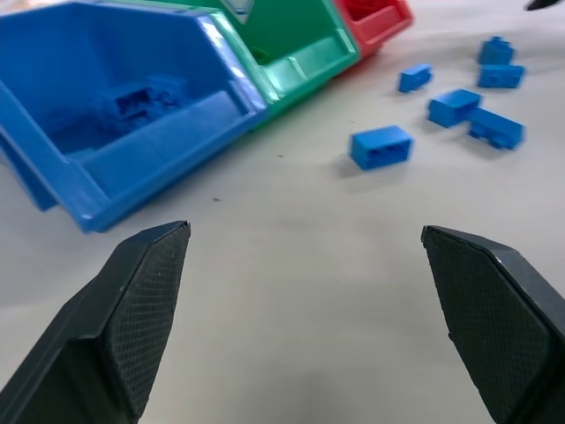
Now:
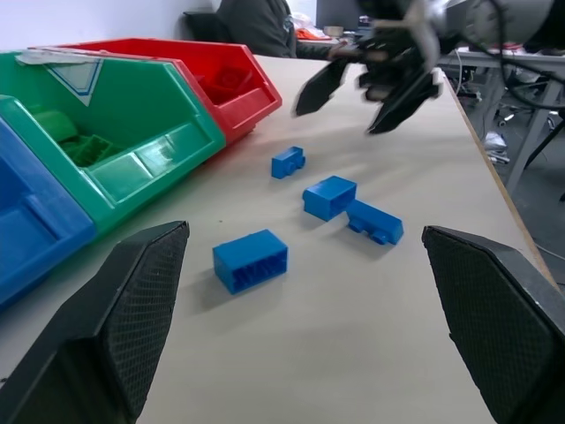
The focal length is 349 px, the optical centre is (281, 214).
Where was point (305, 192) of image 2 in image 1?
[431, 101]
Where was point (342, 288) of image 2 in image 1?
[456, 175]
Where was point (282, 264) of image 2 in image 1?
[405, 154]
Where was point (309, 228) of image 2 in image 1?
[430, 132]
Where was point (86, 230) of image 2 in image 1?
[263, 111]
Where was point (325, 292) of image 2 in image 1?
[440, 177]
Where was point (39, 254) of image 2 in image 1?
[237, 122]
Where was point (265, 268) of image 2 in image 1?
[391, 154]
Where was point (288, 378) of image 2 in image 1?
[406, 222]
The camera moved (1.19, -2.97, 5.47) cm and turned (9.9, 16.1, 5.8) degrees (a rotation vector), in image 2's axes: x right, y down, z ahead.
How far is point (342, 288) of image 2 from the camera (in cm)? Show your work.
In image 1: (456, 175)
Lens distortion: small
With the camera's turn undone = (456, 175) rotated by (-9.9, -16.1, -5.8) degrees = (344, 225)
Parallax in y = 225 - 288 = -63 px
Pixels from centre = 225 - 214 = 11 px
Depth = (focal length * move down - pixels from centre * move ahead) / parallax = (349 * (-2.97) - 11 * 5.47) / (-63) = (-1036.53 - 60.17) / (-63) = -1096.7 / (-63) = 17.4 cm
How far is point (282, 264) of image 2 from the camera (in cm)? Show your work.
In image 1: (405, 154)
Lens distortion: small
With the camera's turn undone = (405, 154) rotated by (-9.9, -16.1, -5.8) degrees = (298, 210)
Parallax in y = 210 - 264 = -54 px
Pixels from centre = 210 - 214 = -4 px
Depth = (focal length * move down - pixels from centre * move ahead) / parallax = (349 * (-2.97) - (-4) * 5.47) / (-54) = (-1036.53 - (-21.88)) / (-54) = -1014.65 / (-54) = 18.8 cm
